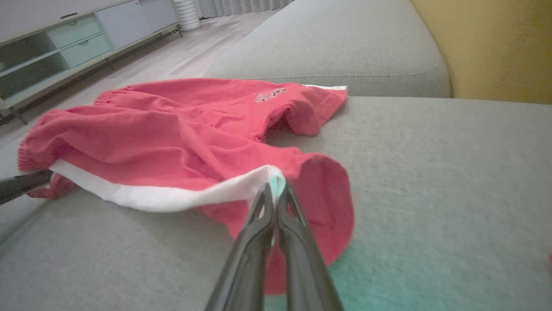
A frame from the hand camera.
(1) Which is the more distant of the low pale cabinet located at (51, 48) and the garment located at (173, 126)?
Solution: The low pale cabinet.
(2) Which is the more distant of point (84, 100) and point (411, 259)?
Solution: Point (84, 100).
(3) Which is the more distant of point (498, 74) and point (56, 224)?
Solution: Point (498, 74).
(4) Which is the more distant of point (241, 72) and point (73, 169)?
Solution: Point (241, 72).
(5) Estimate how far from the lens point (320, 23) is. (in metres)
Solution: About 0.613 m.
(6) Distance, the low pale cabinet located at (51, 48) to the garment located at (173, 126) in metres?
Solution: About 2.341 m.
